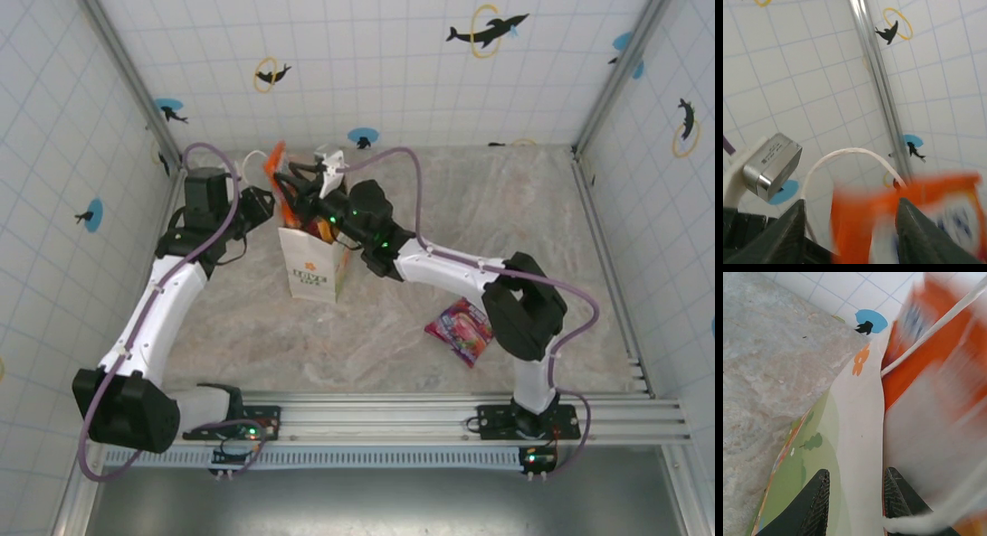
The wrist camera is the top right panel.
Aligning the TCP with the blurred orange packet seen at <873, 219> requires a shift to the right.
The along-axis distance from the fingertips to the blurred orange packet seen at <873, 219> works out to 24 millimeters.
